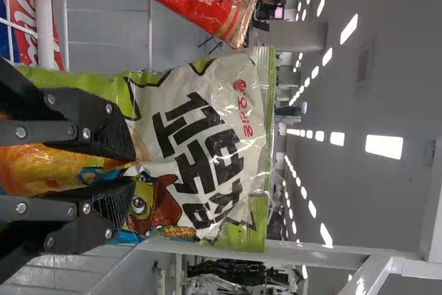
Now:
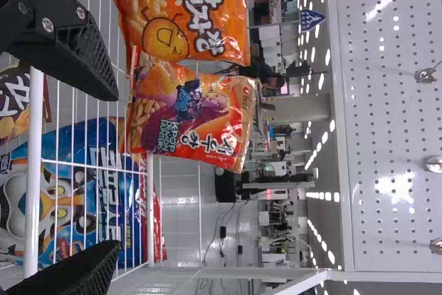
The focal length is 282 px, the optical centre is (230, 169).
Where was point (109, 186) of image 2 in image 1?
out of view
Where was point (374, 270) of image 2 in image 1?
out of view
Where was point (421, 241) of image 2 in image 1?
out of view
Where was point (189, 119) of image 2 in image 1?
out of view
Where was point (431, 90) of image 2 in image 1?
out of view
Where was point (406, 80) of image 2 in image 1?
out of view
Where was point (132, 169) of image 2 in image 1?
out of view
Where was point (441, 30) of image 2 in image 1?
out of view
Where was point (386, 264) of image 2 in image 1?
out of view
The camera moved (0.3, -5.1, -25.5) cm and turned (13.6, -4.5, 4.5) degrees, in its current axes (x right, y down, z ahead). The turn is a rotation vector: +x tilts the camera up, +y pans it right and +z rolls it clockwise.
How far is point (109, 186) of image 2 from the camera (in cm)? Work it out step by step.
Match in image 1: out of view, so can't triangulate
Depth ≈ 48.0 cm
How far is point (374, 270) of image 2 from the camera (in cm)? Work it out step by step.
Match in image 1: out of view, so can't triangulate
Depth ≈ 44.0 cm
